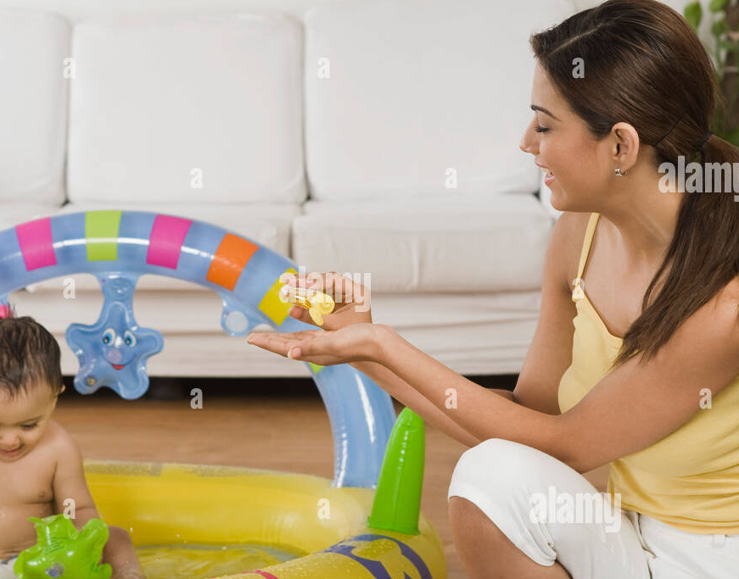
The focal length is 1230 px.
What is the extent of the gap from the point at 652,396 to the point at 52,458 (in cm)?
96

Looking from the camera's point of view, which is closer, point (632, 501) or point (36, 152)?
point (632, 501)

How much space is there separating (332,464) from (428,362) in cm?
133

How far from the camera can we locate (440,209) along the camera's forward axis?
3.04 meters

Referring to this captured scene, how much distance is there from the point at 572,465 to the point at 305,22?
2.49m

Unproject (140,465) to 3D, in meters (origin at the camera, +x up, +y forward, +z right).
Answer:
(-0.30, 2.10, -0.39)

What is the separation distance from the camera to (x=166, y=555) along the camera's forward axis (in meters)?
1.96

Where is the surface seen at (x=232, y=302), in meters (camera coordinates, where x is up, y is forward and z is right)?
(-0.02, 2.01, -0.22)

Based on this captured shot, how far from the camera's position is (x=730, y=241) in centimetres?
127

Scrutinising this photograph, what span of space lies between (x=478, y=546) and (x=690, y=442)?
0.25 meters

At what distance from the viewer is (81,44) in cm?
353

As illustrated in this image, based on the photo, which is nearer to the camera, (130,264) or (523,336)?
(130,264)

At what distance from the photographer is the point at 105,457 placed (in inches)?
103

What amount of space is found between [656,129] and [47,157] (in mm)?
2514

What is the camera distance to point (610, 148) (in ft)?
4.23

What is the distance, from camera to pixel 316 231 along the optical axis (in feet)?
9.51

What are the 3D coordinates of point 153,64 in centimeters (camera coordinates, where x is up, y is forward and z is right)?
(63, 347, -61)

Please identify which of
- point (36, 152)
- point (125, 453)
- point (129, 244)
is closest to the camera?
point (129, 244)

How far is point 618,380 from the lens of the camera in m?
1.29

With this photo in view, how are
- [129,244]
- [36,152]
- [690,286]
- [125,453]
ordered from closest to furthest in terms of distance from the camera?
[690,286], [129,244], [125,453], [36,152]

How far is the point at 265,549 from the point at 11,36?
209 cm

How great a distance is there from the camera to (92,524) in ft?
5.63

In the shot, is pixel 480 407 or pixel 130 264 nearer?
pixel 480 407
